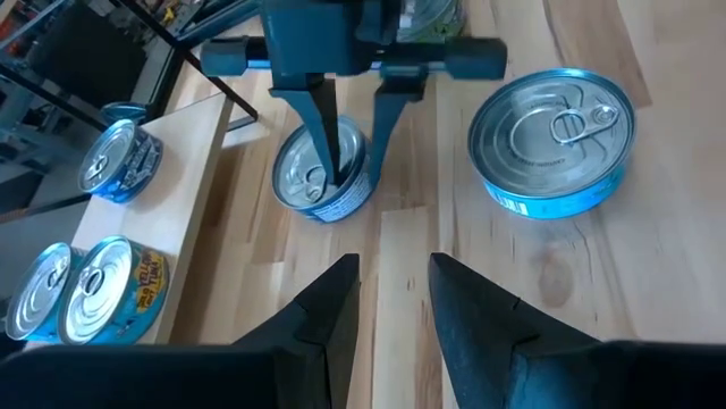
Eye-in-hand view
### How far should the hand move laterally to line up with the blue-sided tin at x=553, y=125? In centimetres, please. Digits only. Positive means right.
9.5

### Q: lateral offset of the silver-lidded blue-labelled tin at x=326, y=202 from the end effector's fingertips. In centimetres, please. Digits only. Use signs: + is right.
-4.0

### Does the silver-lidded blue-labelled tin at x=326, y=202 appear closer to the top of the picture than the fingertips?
yes

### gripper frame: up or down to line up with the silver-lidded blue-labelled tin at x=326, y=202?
down

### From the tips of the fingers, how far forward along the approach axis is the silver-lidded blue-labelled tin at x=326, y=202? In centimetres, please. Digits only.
15.8

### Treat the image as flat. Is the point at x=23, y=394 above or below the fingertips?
below

